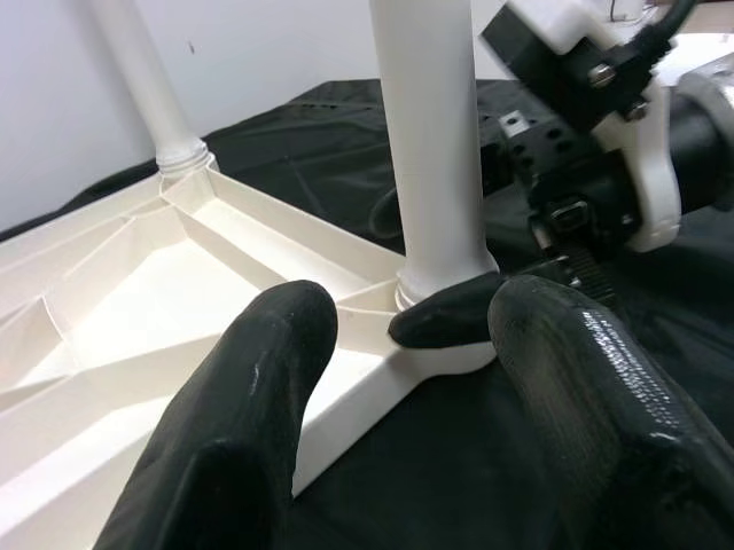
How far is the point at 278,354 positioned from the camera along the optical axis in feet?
0.230

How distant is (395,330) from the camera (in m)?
0.197

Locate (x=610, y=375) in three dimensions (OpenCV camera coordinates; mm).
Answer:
(32, 14, 62)

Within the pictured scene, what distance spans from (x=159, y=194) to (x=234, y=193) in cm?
5.9

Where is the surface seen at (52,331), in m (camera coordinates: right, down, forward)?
(-0.190, 0.035, 0.277)

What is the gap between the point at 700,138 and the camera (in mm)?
171

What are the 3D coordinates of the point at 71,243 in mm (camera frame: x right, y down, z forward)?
(-216, -21, 337)

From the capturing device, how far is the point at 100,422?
224mm

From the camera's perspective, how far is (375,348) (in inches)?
8.58

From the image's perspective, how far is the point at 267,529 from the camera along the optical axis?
0.065 metres

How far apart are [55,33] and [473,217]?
1.433 ft

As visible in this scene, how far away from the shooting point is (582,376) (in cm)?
6.6

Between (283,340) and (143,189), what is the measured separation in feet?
1.165

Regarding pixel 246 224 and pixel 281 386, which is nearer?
pixel 281 386

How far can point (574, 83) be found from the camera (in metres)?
0.142

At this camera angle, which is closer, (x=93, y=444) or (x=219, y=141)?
(x=93, y=444)

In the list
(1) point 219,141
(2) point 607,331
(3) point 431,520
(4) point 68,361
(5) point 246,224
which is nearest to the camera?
(2) point 607,331

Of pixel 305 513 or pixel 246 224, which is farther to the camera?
pixel 246 224

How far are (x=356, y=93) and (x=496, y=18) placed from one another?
0.481 m

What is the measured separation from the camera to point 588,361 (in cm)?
6.6

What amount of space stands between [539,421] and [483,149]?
16.1 centimetres

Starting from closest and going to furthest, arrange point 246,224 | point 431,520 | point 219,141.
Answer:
point 431,520, point 246,224, point 219,141

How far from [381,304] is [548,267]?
85 millimetres
